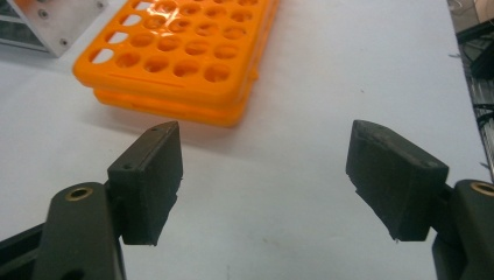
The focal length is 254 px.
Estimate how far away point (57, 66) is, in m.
0.25
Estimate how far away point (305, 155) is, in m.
0.19
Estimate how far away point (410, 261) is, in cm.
15.1
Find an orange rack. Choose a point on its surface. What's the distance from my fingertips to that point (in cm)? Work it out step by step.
Where the fingertips would meet: pixel (266, 154), depth ≈ 11.2 cm
Orange rack: pixel (179, 52), depth ≈ 18.2 cm
Ahead = object depth − fingertip depth = 18.2 − 11.2 = 7.0 cm
Right of the fingertips ≈ -5.7 cm
Down from the fingertips ≈ -6.9 cm
Total distance = √(ahead² + right² + down²) = √(7.0² + (-5.7)² + (-6.9)²) = 11.4 cm
